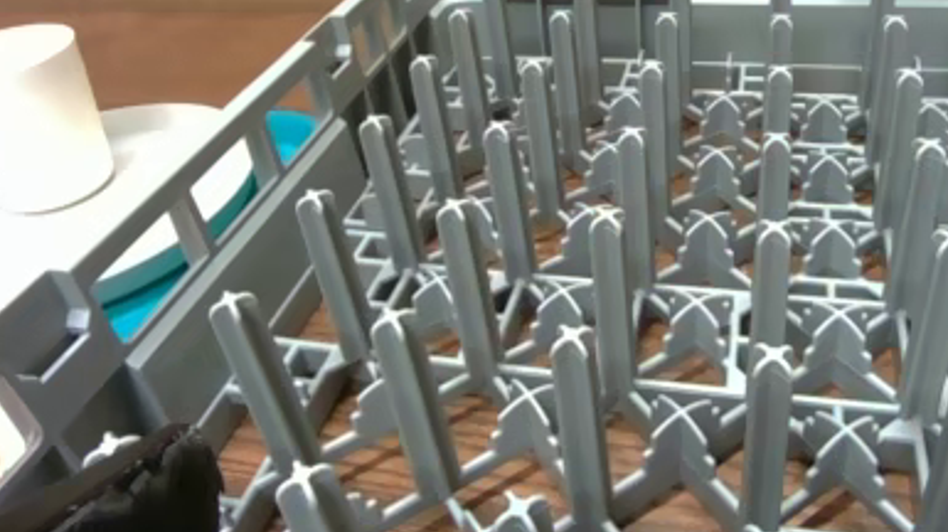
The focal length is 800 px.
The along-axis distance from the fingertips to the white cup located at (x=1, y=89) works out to 29.8 cm.
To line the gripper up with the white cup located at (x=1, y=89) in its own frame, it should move 29.1 cm to the left and 5.2 cm down.
